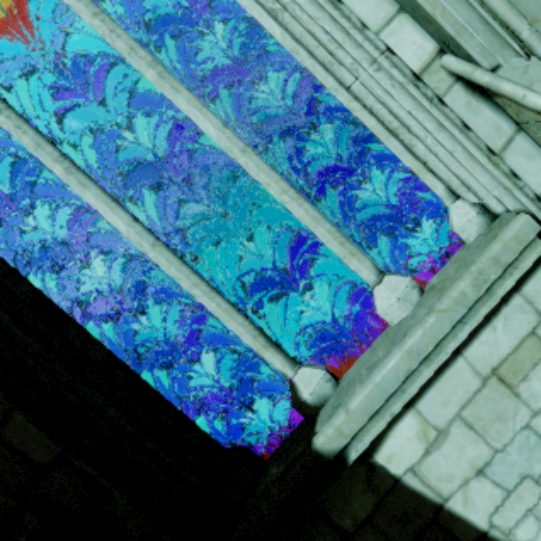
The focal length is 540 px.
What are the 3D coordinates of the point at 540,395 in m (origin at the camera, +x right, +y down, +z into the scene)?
(1.74, 0.78, 3.55)

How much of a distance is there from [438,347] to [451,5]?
197 centimetres

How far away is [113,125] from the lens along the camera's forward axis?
25.8 ft

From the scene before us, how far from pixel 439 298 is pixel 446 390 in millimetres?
657

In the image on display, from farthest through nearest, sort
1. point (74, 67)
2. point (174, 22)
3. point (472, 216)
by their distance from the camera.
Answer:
point (174, 22)
point (74, 67)
point (472, 216)

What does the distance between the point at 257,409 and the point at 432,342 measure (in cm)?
340

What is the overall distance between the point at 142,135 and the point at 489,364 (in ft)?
19.6

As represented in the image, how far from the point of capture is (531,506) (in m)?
3.72

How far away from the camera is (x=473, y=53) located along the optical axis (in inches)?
106

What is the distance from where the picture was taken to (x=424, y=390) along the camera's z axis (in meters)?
3.55

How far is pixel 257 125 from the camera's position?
11062 millimetres

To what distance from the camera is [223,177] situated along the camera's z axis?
11.3 metres

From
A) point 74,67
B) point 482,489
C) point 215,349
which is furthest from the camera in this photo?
point 74,67

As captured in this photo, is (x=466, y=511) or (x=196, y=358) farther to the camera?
(x=196, y=358)

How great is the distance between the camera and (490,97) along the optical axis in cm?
298

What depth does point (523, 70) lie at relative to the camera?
8.45ft

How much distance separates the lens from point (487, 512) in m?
3.73

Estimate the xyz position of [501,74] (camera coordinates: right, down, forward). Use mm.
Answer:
(1228, -1038, 2650)

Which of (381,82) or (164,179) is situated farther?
(164,179)

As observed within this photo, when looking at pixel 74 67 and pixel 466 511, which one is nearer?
pixel 466 511

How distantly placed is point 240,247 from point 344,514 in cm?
500

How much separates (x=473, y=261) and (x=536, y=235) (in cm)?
41

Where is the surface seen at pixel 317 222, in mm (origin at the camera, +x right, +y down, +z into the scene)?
(311, -328, 3526)
